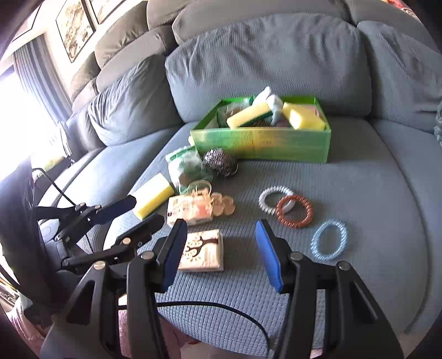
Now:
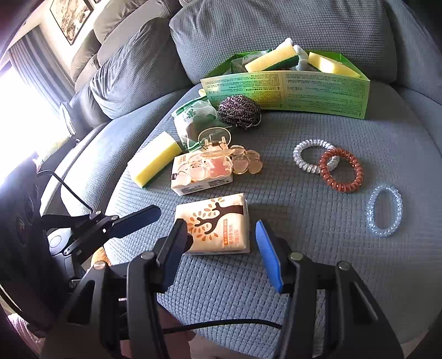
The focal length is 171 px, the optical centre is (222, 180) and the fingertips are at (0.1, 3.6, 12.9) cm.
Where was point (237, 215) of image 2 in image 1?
[214, 245]
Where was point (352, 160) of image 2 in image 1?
[305, 203]
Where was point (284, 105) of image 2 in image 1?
[257, 155]
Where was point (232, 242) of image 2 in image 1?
[210, 263]
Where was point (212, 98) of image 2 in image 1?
[199, 147]
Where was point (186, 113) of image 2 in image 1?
[178, 163]
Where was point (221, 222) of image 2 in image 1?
[203, 249]
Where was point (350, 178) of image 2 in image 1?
[302, 217]
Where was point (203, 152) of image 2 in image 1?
[191, 200]
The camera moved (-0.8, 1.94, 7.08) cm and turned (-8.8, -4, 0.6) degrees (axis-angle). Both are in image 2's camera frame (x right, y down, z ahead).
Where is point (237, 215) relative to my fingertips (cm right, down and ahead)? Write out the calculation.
Match in image 1: (214, 245)
Lens distortion: too large to triangulate
Estimated depth ≈ 14.4 cm
Right of the camera = (x − centre x) × depth / focal length = (237 − 222) × 14.4 / 171 = 1.3 cm
Down from the camera = (y − centre y) × depth / focal length = (215 − 180) × 14.4 / 171 = 2.9 cm
From the fingertips = (right, down, depth) − fingertips = (1.3, 2.9, 14.4) − (0.1, 3.6, 12.9) = (1.2, -0.7, 1.5) cm
Between the fingers? no
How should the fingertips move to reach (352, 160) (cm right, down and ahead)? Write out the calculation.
Match in image 1: (305, 203)
Lens distortion: too large to triangulate
Estimated depth ≈ 14.6 cm
Right of the camera ≈ 14.2 cm
Down from the camera ≈ -2.2 cm
From the fingertips = (right, down, depth) − fingertips = (14.2, -2.2, 14.6) − (0.1, 3.6, 12.9) = (14.1, -5.8, 1.7) cm
Between the fingers? no
